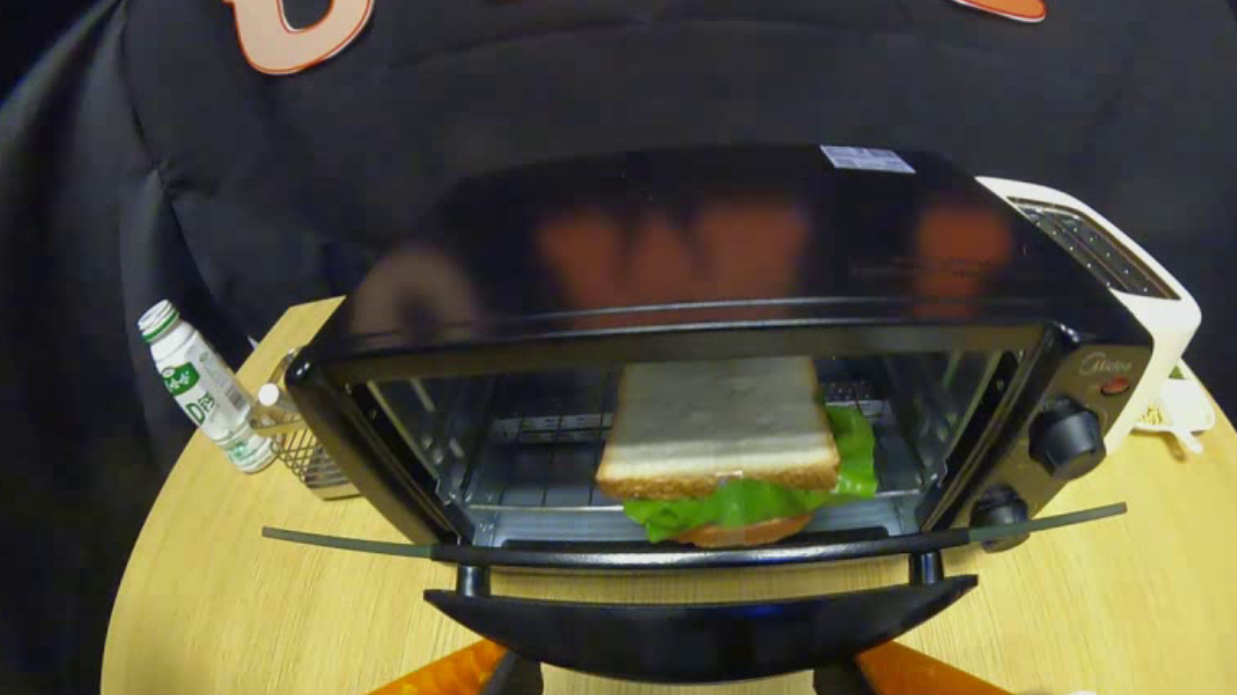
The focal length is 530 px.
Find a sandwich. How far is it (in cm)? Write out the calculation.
Location: (736, 453)
Edges: (601, 459), (873, 446)
Apparent size = √((873 − 601)² + (459 − 446)²) = 272 px
True size ≈ 11.7 cm
Distance from the camera = focal length × true size / apparent size = 530 × 11.7 / 272 = 22.8 cm
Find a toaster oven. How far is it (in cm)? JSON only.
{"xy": [881, 266], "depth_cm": 17.0}
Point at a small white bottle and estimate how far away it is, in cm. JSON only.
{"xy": [222, 420], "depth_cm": 32.1}
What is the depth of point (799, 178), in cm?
23.8
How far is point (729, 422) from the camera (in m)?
0.227
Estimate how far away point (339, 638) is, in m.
0.267
